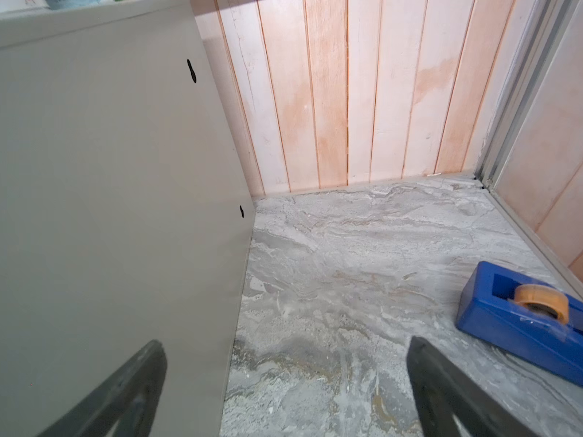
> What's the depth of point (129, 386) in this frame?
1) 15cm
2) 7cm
2
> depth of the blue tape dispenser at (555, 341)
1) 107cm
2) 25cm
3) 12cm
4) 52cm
2
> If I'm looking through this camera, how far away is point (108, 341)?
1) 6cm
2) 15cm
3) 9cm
2
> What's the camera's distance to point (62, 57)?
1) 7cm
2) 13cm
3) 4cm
2
